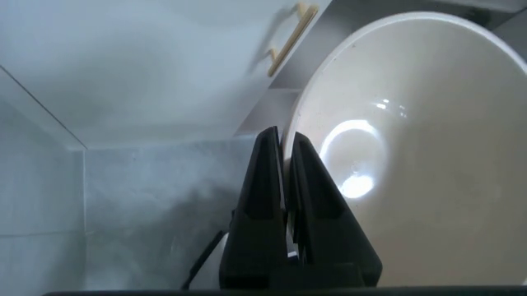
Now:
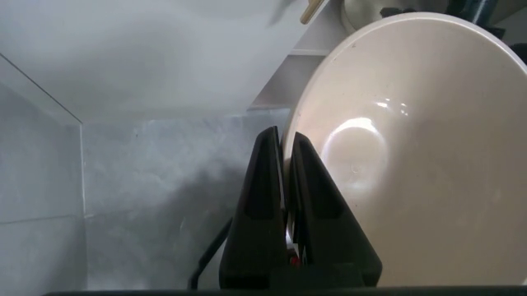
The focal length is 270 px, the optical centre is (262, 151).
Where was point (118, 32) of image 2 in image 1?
[128, 84]
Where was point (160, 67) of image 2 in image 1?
[159, 106]
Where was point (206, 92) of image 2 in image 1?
[197, 123]
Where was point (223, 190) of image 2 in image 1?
[213, 208]
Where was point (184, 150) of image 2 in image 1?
[178, 171]
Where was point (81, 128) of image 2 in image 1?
[85, 152]
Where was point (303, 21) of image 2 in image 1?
[272, 73]
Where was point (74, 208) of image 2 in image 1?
[77, 225]
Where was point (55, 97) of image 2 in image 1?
[69, 129]
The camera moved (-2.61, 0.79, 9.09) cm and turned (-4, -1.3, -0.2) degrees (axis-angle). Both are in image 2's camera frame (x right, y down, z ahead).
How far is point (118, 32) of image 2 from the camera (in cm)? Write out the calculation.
Same point in image 1: (128, 84)
Lens distortion: small
Corrected for the turn = (128, 84) rotated by (4, 1.3, 0.2) degrees = (133, 64)
Shift in y = 64 − 32 = 32 px
Pixels from centre = 64 − 151 = -87 px
Depth = (focal length × move down − pixels from centre × move ahead) ÷ shift = (270 × 0.79 − (-87) × 9.09) ÷ 32 = (213.3 − (-790.83)) ÷ 32 = 1004.13 ÷ 32 = 31.4 cm
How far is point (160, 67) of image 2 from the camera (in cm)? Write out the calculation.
Same point in image 1: (159, 106)
Lens distortion: small
Corrected for the turn = (159, 106) rotated by (4, 1.3, 0.2) degrees = (165, 86)
Shift in y = 86 − 67 = 19 px
Pixels from centre = 86 − 151 = -65 px
Depth = (focal length × move down − pixels from centre × move ahead) ÷ shift = (270 × 0.79 − (-65) × 9.09) ÷ 19 = (213.3 − (-590.85)) ÷ 19 = 804.15 ÷ 19 = 42.3 cm
